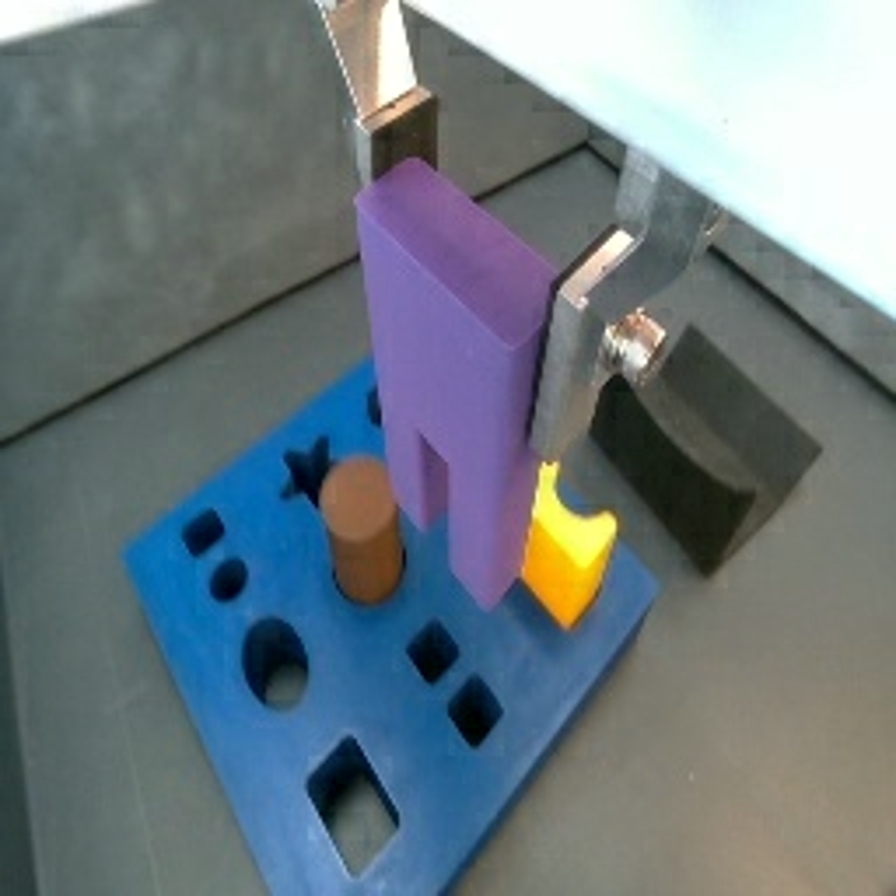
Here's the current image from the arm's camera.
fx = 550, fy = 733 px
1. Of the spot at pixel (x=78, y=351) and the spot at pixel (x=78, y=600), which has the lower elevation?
The spot at pixel (x=78, y=600) is lower.
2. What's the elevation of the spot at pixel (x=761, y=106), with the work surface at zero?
Its height is 11.9 inches.
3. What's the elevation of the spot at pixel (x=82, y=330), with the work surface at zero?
It's 1.3 inches up.
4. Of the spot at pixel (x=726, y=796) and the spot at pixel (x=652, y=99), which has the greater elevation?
It's the spot at pixel (x=652, y=99).
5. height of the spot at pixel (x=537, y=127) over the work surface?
Its height is 1.2 inches.
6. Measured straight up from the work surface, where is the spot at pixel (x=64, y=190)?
It's 3.8 inches up.
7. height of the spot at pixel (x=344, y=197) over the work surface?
Its height is 1.5 inches.
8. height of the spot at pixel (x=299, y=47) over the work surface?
It's 4.8 inches up.
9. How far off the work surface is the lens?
The camera is at 13.1 inches.
